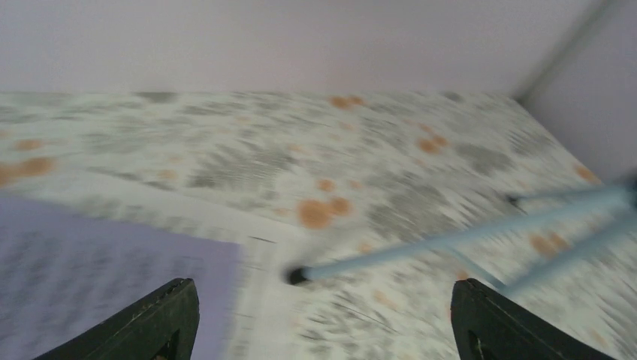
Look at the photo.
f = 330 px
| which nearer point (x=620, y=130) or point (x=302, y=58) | Point (x=302, y=58) |
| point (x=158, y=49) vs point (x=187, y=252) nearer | Point (x=187, y=252) |
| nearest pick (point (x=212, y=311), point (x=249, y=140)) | Point (x=212, y=311) |
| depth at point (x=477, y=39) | 64.7 cm |
